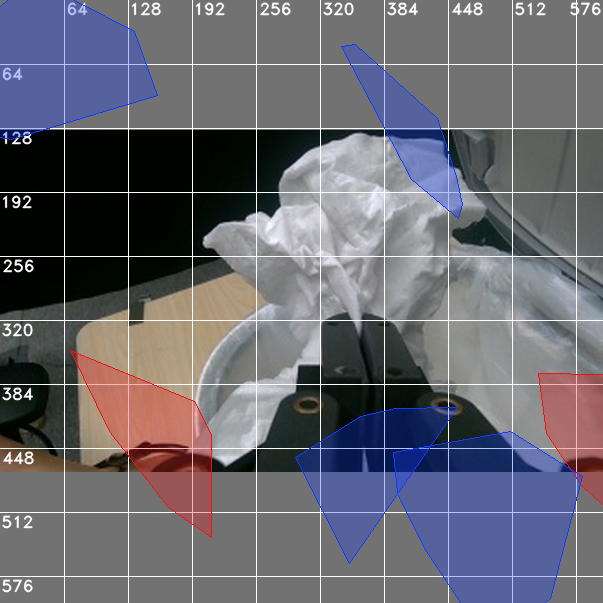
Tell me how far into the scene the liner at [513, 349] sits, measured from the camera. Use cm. Roughly 22.2 cm
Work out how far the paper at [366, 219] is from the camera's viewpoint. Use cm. Roughly 12.6 cm
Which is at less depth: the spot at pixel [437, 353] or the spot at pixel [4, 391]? The spot at pixel [437, 353]
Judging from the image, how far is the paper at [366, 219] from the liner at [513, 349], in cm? Roughly 15.4 cm
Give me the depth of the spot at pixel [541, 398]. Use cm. Roughly 22.0 cm
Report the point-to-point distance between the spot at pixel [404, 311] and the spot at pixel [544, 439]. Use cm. Roughly 16.8 cm
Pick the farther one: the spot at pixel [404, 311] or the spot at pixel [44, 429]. The spot at pixel [44, 429]
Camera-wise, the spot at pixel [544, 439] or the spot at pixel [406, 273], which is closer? The spot at pixel [406, 273]
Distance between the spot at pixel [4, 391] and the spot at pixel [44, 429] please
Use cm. Roughly 91.9 cm
